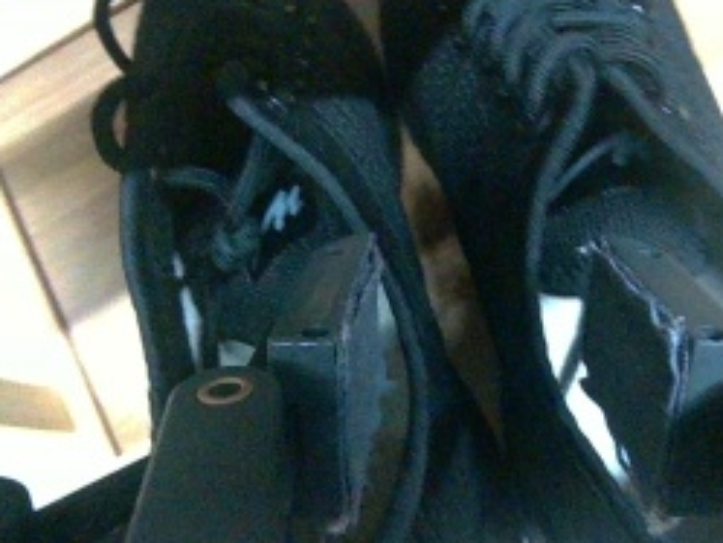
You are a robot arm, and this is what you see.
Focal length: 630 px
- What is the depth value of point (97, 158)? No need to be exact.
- 0.28 m
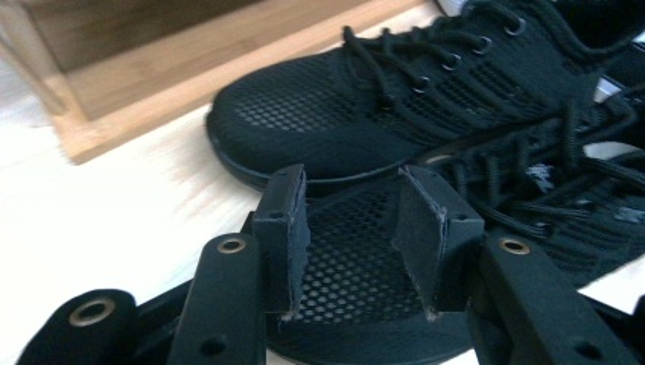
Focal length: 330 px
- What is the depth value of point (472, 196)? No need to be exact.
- 0.15 m
